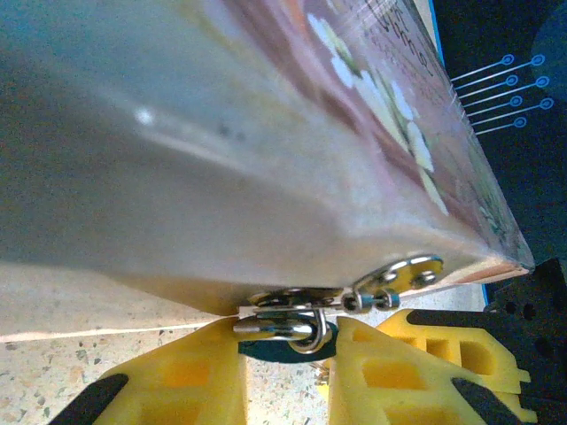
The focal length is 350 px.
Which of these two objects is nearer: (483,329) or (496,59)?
(483,329)

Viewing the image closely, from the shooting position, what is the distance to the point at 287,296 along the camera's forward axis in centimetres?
7.8

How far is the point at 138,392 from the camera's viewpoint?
0.191 ft

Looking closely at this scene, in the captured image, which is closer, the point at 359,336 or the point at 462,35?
the point at 359,336

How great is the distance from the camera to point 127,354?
0.13 meters

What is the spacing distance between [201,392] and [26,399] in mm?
88

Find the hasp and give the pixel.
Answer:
[394,276]

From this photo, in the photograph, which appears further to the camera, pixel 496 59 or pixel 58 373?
pixel 496 59

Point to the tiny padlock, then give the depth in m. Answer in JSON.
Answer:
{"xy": [292, 330], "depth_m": 0.076}

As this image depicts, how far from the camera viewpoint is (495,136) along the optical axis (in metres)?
0.60

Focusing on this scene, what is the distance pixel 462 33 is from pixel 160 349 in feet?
2.48

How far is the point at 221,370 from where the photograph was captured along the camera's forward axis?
0.07 meters

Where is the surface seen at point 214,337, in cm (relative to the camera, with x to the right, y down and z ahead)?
(-1.6, 2.9, 7.8)

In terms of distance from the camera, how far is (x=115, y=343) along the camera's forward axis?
0.424 ft

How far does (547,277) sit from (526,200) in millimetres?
542

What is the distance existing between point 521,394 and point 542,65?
638 millimetres

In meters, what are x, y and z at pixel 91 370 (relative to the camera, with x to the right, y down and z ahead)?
(-0.069, 0.057, 0.122)

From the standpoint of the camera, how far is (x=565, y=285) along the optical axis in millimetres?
124

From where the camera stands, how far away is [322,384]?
0.14 m
